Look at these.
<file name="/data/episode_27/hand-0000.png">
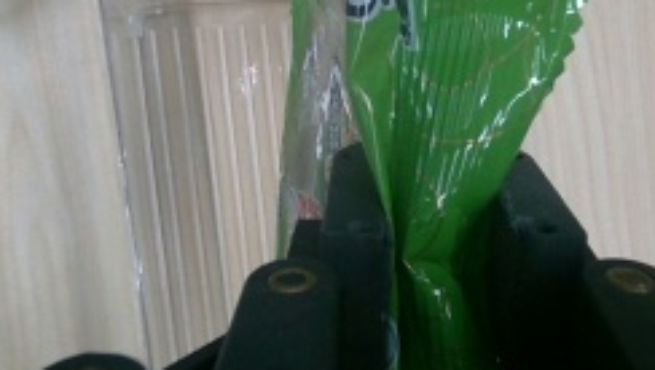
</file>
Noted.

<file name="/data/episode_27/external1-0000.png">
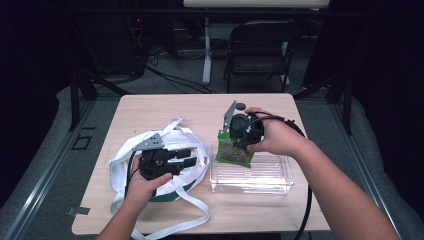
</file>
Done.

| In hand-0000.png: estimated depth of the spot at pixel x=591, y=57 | 32.1 cm |
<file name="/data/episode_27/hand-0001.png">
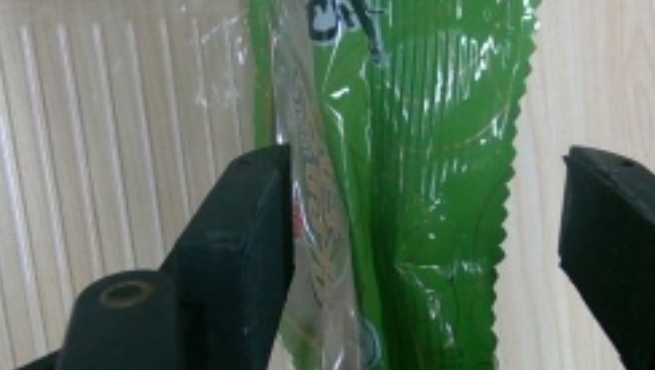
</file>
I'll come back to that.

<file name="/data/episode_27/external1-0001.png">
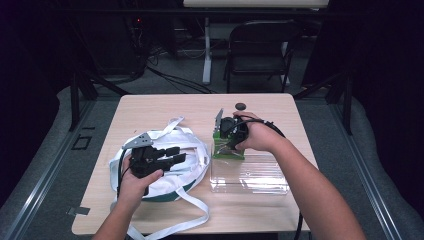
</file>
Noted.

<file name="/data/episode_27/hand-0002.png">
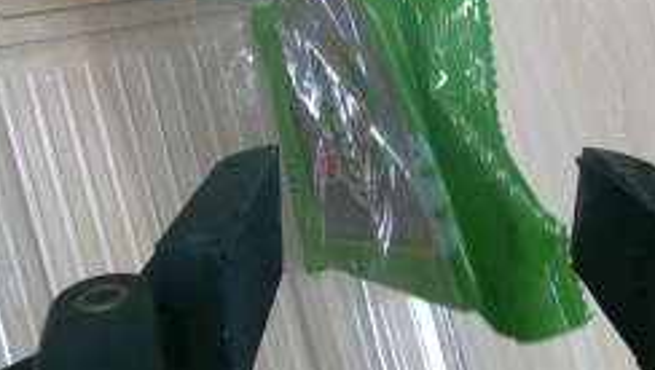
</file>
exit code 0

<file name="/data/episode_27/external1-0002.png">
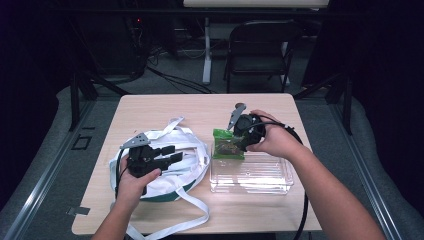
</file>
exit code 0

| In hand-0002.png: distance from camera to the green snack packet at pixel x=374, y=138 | 15.2 cm |
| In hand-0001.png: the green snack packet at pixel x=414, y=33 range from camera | 6.9 cm |
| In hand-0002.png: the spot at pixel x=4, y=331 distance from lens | 23.1 cm |
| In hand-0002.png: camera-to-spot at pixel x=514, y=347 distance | 29.0 cm |
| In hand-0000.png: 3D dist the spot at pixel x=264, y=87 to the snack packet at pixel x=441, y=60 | 22.3 cm |
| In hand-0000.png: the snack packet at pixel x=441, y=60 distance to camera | 7.5 cm |
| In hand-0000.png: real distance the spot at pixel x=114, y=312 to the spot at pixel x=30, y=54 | 12.5 cm |
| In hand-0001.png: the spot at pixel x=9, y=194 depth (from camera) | 19.7 cm |
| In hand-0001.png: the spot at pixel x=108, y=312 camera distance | 6.6 cm |
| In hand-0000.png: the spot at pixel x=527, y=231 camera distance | 7.2 cm |
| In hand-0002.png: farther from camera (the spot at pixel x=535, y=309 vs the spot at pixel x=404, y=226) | the spot at pixel x=404, y=226 |
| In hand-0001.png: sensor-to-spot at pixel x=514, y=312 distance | 25.9 cm |
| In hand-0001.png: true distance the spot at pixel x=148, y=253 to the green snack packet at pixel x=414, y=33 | 16.5 cm |
